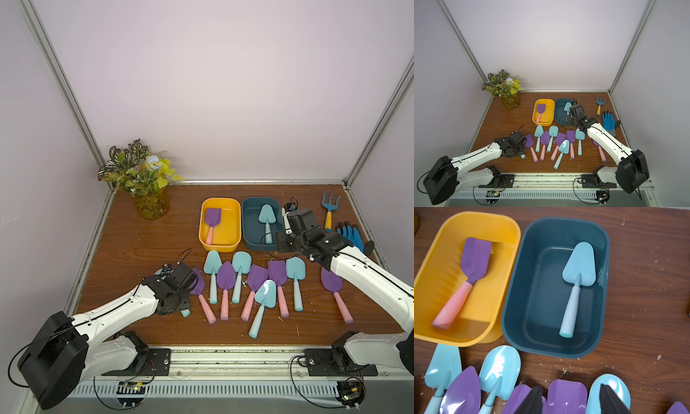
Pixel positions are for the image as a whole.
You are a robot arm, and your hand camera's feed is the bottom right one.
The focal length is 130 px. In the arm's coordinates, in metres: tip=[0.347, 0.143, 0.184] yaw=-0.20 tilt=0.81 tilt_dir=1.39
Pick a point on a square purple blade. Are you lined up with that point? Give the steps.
Square purple blade: at (566, 403)
Going straight down, the gripper lands at: (569, 380)
Gap right in the picture ≈ -0.007 m
Gap up in the picture ≈ -0.036 m
Picture right, in the arm's axes = (cos(yaw), sin(yaw)) = (cos(-0.20), sin(-0.20)) = (0.980, -0.199)
Picture up, in the arm's axes = (-sin(yaw), cos(yaw)) = (0.199, 0.980)
Move = gap right × picture right + gap up × picture up = -0.007 × (0.980, -0.199) + (-0.036) × (0.199, 0.980) = (-0.014, -0.034) m
Goal = tip + move = (0.347, 0.143) + (-0.014, -0.034) = (0.333, 0.109) m
Length of the move = √((-0.014)² + (-0.034)²) = 0.037 m
Lined up (within 0.02 m)? 0.037 ≥ 0.02, so no
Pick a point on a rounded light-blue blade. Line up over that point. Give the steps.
Rounded light-blue blade: at (620, 390)
Going straight down, the gripper lands at: (569, 380)
Gap right in the picture ≈ 0.091 m
Gap up in the picture ≈ -0.014 m
Picture right, in the arm's axes = (cos(yaw), sin(yaw)) = (cos(-0.20), sin(-0.20)) = (0.980, -0.199)
Picture up, in the arm's axes = (-sin(yaw), cos(yaw)) = (0.199, 0.980)
Move = gap right × picture right + gap up × picture up = 0.091 × (0.980, -0.199) + (-0.014) × (0.199, 0.980) = (0.086, -0.032) m
Goal = tip + move = (0.347, 0.143) + (0.086, -0.032) = (0.433, 0.111) m
Length of the move = √(0.086² + (-0.032)²) = 0.092 m
Already lined up (within 0.02 m)? 0.092 ≥ 0.02, so no
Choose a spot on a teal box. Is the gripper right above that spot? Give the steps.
Teal box: at (532, 265)
Going straight down, the gripper lands at: (569, 380)
Gap right in the picture ≈ -0.084 m
Gap up in the picture ≈ 0.221 m
Picture right, in the arm's axes = (cos(yaw), sin(yaw)) = (cos(-0.20), sin(-0.20)) = (0.980, -0.199)
Picture up, in the arm's axes = (-sin(yaw), cos(yaw)) = (0.199, 0.980)
Move = gap right × picture right + gap up × picture up = -0.084 × (0.980, -0.199) + 0.221 × (0.199, 0.980) = (-0.038, 0.233) m
Goal = tip + move = (0.347, 0.143) + (-0.038, 0.233) = (0.309, 0.376) m
Length of the move = √((-0.038)² + 0.233²) = 0.236 m
Lined up (within 0.02 m)? 0.236 ≥ 0.02, so no
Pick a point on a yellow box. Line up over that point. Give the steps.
Yellow box: at (427, 274)
Going straight down, the gripper lands at: (569, 380)
Gap right in the picture ≈ -0.275 m
Gap up in the picture ≈ 0.175 m
Picture right, in the arm's axes = (cos(yaw), sin(yaw)) = (cos(-0.20), sin(-0.20)) = (0.980, -0.199)
Picture up, in the arm's axes = (-sin(yaw), cos(yaw)) = (0.199, 0.980)
Move = gap right × picture right + gap up × picture up = -0.275 × (0.980, -0.199) + 0.175 × (0.199, 0.980) = (-0.235, 0.226) m
Goal = tip + move = (0.347, 0.143) + (-0.235, 0.226) = (0.112, 0.369) m
Length of the move = √((-0.235)² + 0.226²) = 0.326 m
Already lined up (within 0.02 m)? 0.326 ≥ 0.02, so no
